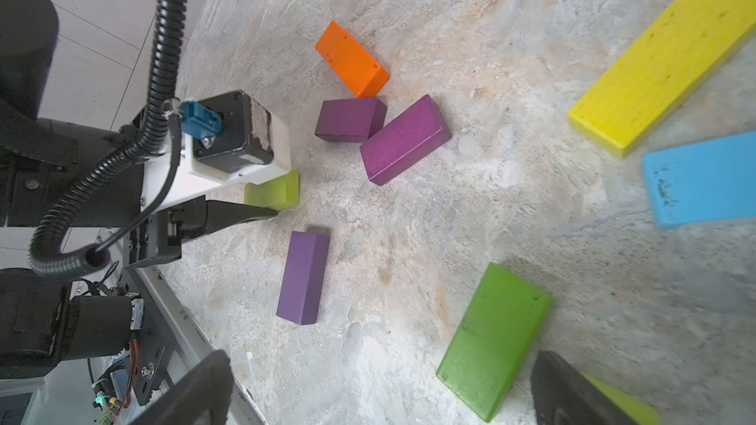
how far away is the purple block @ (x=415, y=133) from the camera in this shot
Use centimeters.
20.1 centimeters
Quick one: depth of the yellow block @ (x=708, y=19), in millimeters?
126 millimeters
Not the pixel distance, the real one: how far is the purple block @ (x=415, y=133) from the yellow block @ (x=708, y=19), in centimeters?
13.8 centimeters
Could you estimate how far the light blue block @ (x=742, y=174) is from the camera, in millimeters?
111 millimeters
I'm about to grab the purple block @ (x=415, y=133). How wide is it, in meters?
0.032 meters
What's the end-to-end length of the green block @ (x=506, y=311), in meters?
0.061 meters
